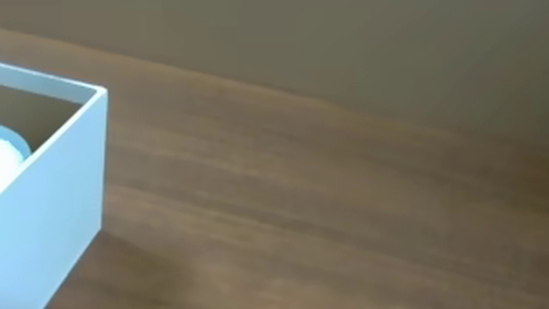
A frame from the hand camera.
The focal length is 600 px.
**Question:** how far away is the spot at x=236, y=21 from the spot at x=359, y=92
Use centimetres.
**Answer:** 14.8

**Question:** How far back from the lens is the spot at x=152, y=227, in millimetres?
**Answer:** 404

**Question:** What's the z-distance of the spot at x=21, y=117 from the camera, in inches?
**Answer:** 13.9

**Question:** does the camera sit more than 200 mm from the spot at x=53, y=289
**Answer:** yes

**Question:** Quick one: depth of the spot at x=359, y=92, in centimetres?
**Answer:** 62.2

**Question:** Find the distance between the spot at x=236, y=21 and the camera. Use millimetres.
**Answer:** 602

